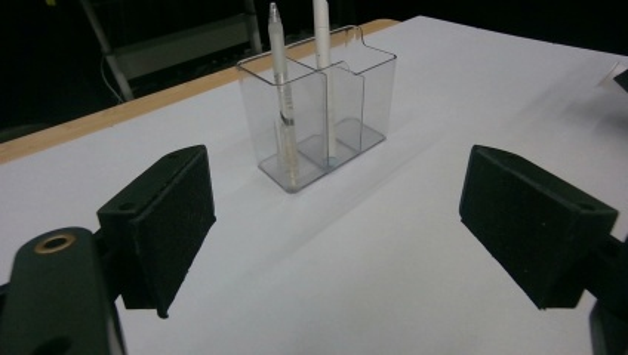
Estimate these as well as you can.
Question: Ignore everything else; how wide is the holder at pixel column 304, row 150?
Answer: approx. 133 mm

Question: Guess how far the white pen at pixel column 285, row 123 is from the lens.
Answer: approx. 237 mm

